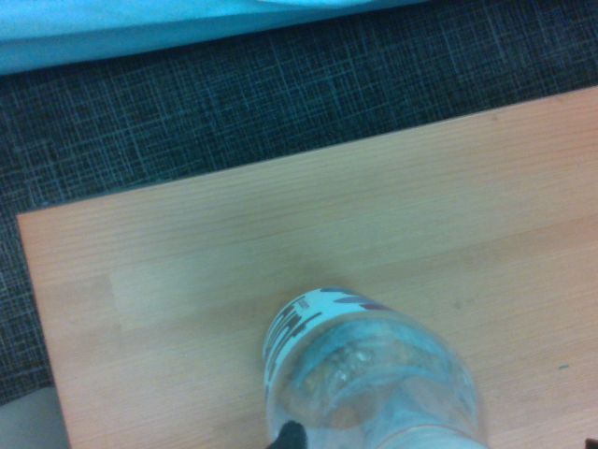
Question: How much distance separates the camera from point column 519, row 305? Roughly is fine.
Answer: 37 cm

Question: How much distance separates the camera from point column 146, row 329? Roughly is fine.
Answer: 35 cm

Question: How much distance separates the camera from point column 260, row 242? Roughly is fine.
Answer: 36 cm

